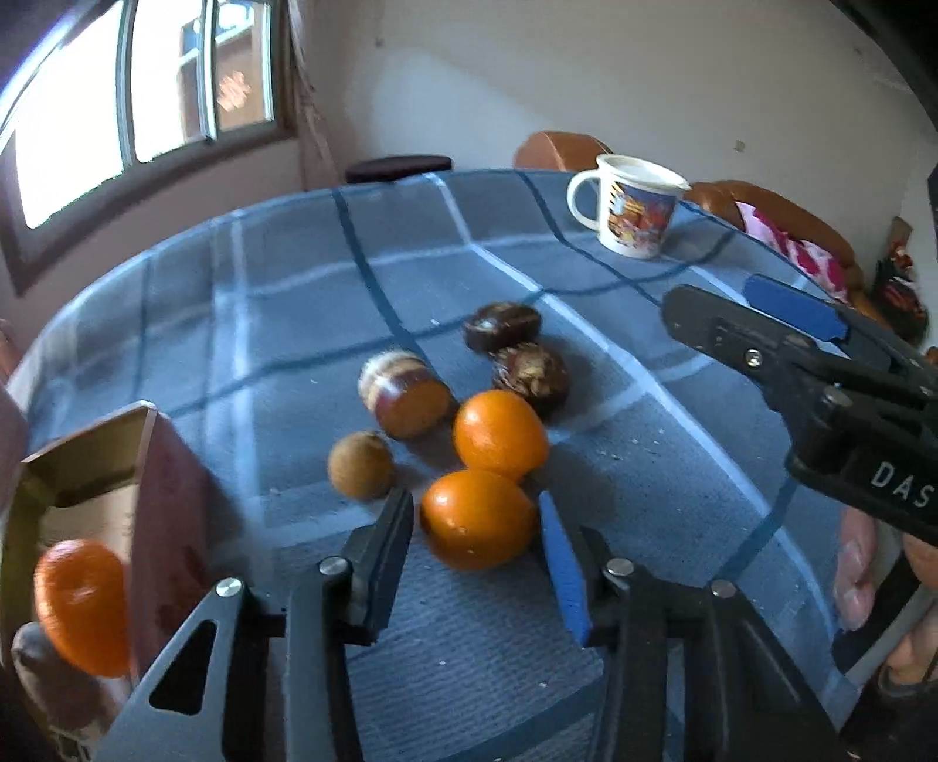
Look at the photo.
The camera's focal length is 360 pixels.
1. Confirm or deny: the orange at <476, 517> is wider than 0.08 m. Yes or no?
no
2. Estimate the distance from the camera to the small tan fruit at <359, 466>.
0.131 m
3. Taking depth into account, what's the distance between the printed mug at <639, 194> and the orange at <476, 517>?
0.329 m
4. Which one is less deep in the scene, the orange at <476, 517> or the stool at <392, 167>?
the orange
